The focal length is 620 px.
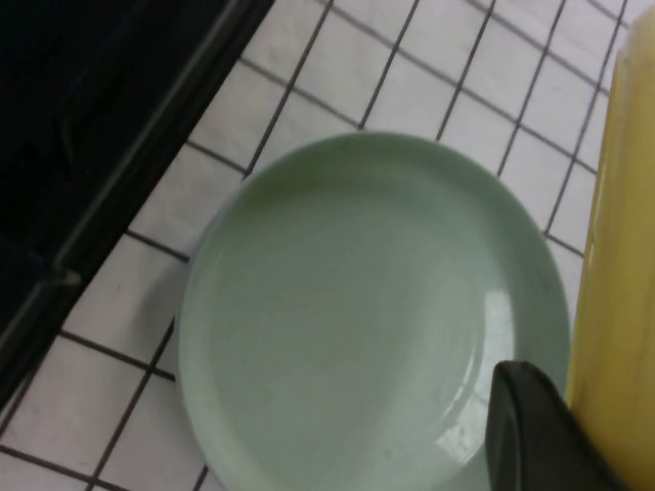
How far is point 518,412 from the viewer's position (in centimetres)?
9.3

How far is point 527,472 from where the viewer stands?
79 mm

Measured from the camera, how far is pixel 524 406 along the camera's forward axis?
95mm

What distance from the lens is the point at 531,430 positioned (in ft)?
0.290

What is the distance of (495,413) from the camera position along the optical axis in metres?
0.110

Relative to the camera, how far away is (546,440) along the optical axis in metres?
0.086

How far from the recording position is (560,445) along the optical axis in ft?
0.278

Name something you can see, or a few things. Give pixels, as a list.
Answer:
- yellow plate (624,257)
- mint green plate (368,318)
